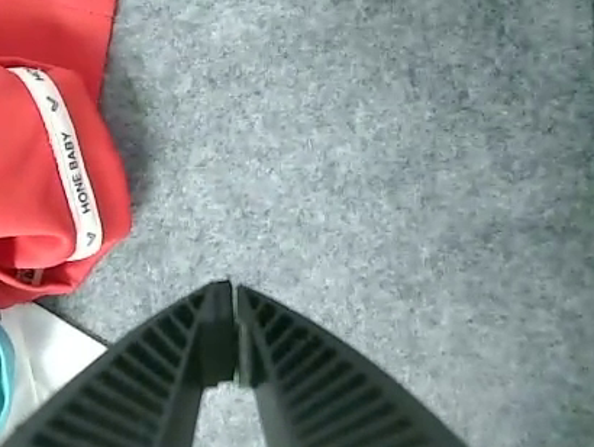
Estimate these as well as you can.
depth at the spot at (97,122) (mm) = 215
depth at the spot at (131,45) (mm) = 242
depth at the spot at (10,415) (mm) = 262
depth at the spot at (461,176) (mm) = 246
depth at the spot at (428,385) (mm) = 262
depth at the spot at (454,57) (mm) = 238
